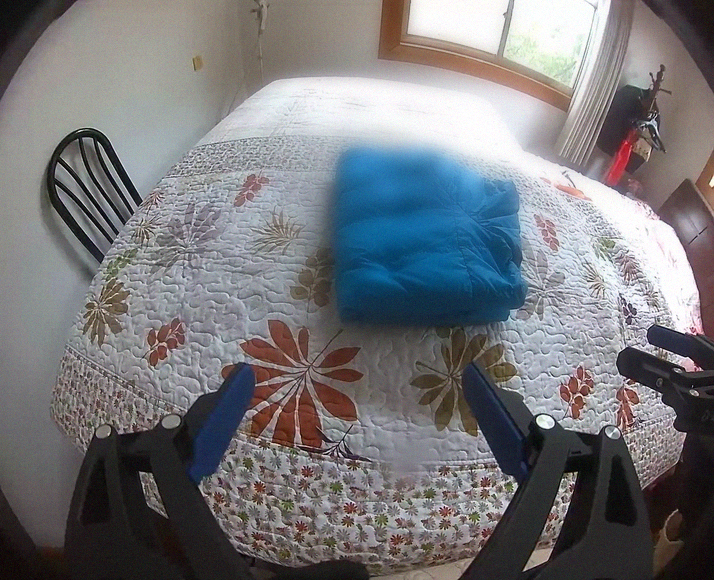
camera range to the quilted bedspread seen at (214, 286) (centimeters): 36
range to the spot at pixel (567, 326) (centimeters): 34
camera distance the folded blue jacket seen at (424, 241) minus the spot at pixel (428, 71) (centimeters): -101
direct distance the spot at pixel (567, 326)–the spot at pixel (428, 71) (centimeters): 180
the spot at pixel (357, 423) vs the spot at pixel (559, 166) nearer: spot at pixel (357, 423)
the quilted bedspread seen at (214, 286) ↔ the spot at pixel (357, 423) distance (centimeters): 27
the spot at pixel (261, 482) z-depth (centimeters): 23
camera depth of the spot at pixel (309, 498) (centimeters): 22
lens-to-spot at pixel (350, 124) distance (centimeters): 63
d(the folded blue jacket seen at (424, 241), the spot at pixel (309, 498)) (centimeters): 31
